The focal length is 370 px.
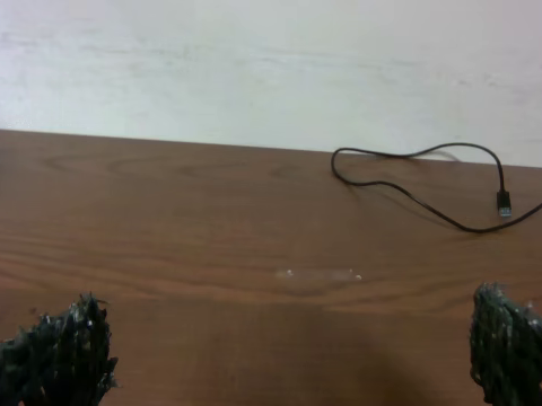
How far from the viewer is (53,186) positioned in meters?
0.49

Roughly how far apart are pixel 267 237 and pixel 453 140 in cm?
39.3

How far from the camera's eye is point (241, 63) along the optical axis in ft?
1.82

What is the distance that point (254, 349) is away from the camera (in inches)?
11.25

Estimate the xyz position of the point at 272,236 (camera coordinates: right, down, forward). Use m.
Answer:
(0.002, 0.037, 0.412)

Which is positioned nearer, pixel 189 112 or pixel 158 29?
pixel 158 29

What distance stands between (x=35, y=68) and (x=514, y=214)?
0.72 m

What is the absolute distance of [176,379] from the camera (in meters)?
0.26

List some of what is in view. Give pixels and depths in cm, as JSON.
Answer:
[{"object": "white wall", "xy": [262, 68], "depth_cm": 55.7}]

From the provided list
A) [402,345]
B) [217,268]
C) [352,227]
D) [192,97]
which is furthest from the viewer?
[192,97]

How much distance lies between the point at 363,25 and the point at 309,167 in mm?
218

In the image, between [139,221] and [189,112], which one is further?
[189,112]

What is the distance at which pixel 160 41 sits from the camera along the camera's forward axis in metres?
0.54

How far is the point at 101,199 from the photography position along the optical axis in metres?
0.47

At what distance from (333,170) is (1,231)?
42.4 cm

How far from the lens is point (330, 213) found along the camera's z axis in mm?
454

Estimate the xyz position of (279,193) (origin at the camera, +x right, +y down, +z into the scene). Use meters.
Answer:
(0.012, -0.013, 0.492)

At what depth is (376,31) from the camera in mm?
522
